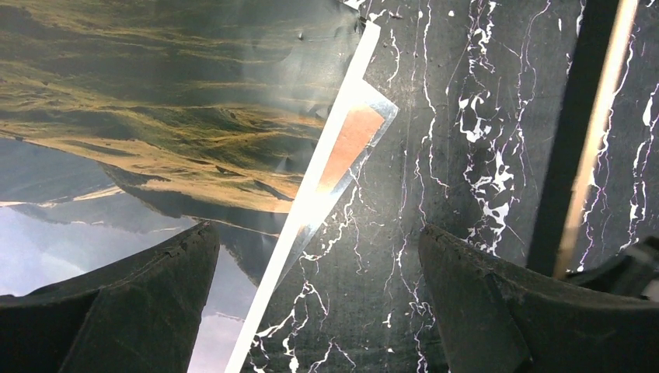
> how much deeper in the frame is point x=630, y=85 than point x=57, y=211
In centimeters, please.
around 5.5 centimeters
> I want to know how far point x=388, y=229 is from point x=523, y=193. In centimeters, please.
around 13.8 centimeters
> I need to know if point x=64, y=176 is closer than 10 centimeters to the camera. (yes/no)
no
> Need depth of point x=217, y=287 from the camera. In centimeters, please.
around 29.1 centimeters
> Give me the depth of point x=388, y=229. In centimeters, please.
around 30.8 centimeters
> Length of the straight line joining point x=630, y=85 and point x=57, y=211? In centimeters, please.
around 51.2 centimeters
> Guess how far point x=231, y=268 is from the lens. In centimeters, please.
around 28.9 centimeters
